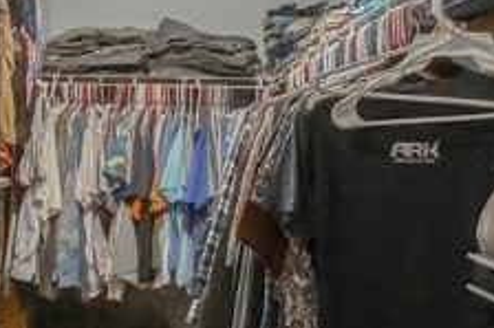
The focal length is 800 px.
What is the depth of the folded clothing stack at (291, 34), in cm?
375.1
